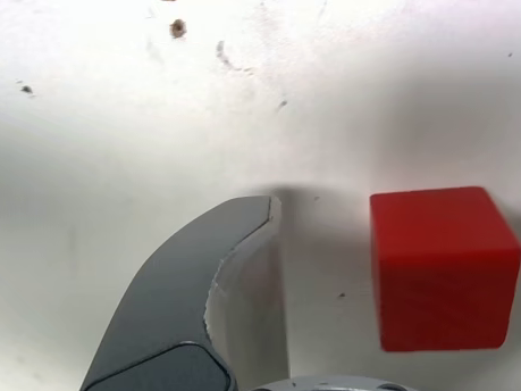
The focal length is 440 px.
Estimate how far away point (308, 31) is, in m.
0.14
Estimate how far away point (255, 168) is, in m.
0.16
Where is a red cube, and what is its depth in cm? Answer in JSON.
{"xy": [443, 267], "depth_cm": 12.6}
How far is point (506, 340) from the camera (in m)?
0.19
